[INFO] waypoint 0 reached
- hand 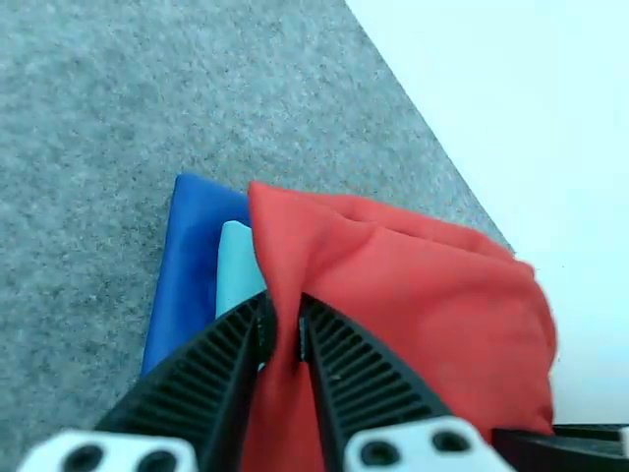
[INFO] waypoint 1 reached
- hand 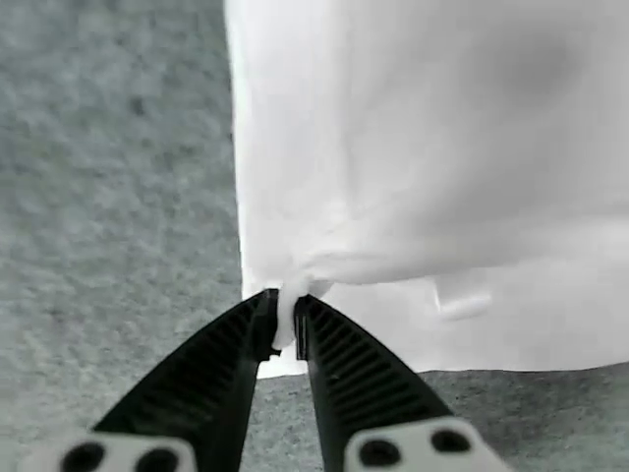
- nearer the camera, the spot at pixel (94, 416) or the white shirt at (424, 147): the white shirt at (424, 147)
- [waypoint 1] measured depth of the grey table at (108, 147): 10.6 cm
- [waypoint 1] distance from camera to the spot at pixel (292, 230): 12.4 cm
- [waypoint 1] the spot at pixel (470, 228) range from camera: 12.6 cm
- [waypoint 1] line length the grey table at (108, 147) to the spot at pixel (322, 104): 5.2 cm
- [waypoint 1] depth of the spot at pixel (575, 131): 11.1 cm
